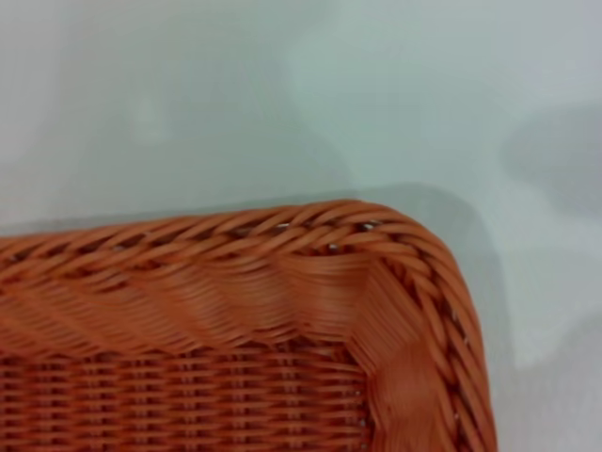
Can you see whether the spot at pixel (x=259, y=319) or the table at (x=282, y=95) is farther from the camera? The table at (x=282, y=95) is deeper.
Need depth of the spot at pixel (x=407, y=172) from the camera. 266 mm, roughly.
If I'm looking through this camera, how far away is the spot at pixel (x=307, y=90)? Its depth is about 275 mm.
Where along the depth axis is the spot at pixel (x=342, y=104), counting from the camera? Maybe 273 mm.
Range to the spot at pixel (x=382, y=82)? Roughly 274 mm.
